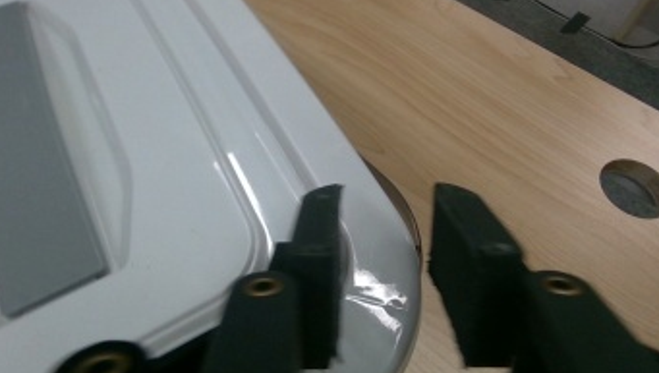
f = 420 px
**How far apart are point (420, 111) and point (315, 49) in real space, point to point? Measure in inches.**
approximately 4.2 inches

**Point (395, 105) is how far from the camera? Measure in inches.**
approximately 12.8 inches

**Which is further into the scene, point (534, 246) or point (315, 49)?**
point (315, 49)

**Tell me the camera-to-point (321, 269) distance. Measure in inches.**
approximately 2.9 inches

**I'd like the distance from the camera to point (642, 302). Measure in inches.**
approximately 9.4 inches

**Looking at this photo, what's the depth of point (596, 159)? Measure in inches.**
approximately 11.7 inches

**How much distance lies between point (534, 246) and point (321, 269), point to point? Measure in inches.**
approximately 9.0 inches

